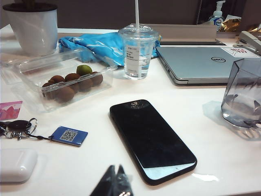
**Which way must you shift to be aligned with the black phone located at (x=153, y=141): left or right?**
Right.

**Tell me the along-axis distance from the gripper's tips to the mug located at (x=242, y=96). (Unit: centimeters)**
~20.3 centimeters.

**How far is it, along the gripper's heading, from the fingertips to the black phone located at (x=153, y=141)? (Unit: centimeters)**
~15.0 centimeters.

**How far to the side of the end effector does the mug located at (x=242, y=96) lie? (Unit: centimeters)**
Right: 18.4 centimeters.

